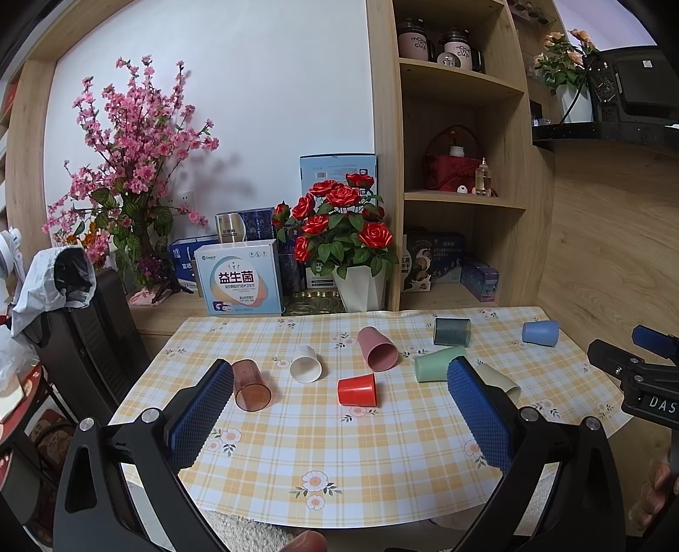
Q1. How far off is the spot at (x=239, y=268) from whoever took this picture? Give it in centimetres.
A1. 80.3 cm

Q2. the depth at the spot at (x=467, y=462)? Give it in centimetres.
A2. 31.5 cm

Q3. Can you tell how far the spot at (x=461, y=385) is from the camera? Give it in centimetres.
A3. 9.6 cm

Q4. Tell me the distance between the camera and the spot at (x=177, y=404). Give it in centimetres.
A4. 7.3 cm

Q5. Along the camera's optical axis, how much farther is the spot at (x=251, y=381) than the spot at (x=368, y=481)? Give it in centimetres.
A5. 12.8 cm

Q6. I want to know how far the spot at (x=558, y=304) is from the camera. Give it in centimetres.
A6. 64.3 cm

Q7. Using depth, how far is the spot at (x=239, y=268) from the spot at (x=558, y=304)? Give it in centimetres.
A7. 104.9 cm

